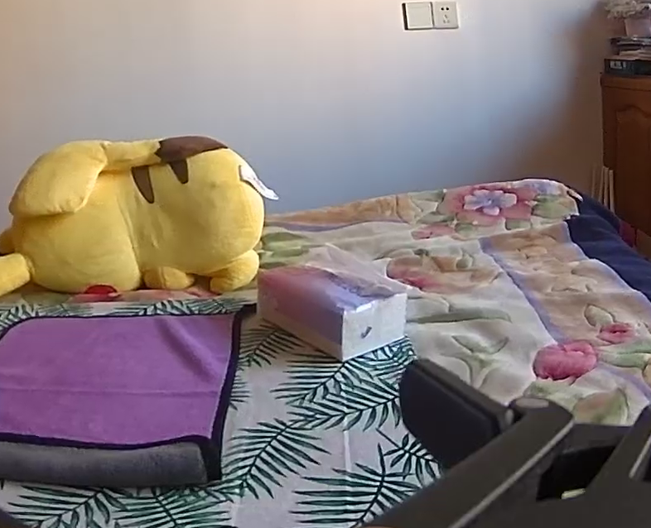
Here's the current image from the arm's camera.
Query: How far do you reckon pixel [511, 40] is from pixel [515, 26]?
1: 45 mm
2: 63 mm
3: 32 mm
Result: 1: 45 mm
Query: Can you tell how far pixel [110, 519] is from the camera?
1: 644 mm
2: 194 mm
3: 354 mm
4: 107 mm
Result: 3: 354 mm
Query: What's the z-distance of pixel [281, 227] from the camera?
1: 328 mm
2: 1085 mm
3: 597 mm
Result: 2: 1085 mm
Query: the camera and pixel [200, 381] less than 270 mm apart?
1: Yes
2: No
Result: 2: No
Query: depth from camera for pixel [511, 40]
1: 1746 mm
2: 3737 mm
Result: 1: 1746 mm
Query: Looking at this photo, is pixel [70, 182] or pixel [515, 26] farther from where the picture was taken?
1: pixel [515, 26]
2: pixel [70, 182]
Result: 1: pixel [515, 26]
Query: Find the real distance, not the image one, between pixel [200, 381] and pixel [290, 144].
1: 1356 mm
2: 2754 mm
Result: 1: 1356 mm
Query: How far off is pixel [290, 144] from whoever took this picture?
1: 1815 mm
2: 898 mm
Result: 1: 1815 mm
